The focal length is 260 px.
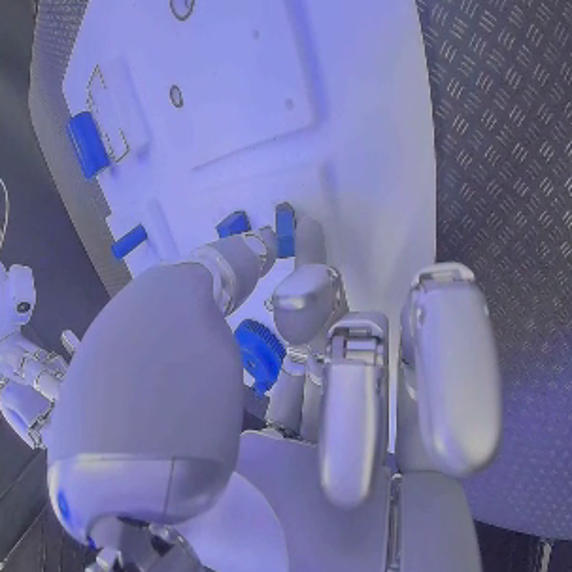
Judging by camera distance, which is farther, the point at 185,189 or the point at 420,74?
the point at 185,189

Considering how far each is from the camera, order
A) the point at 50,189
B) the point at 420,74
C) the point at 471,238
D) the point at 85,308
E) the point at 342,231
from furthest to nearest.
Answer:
the point at 85,308 > the point at 50,189 > the point at 342,231 > the point at 471,238 > the point at 420,74

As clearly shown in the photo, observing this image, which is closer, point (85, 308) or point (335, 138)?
point (335, 138)

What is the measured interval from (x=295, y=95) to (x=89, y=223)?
487mm

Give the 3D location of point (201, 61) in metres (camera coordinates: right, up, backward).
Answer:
(-0.044, 0.099, -0.115)

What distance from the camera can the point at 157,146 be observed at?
17.7 cm

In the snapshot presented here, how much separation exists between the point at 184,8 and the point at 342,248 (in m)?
0.140

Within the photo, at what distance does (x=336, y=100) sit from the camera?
101mm

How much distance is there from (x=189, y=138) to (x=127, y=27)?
95 mm

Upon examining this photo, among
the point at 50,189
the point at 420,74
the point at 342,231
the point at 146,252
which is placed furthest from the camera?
the point at 50,189

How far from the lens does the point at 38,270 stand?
698mm

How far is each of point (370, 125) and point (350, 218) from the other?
0.039 meters

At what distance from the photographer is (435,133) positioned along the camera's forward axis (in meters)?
0.093

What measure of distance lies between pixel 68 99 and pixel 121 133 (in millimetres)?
188

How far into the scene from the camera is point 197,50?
11.3cm

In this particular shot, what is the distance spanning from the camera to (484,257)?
0.104m

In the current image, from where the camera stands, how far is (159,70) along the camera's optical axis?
0.134 m

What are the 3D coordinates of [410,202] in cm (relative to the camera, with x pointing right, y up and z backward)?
(5.7, 3.0, -10.8)

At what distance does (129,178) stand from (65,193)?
15.03 inches

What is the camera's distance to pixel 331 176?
121 millimetres

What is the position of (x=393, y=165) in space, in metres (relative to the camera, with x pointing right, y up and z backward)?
(0.048, 0.042, -0.103)

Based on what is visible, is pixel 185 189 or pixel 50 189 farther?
pixel 50 189

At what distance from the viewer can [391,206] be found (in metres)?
0.113
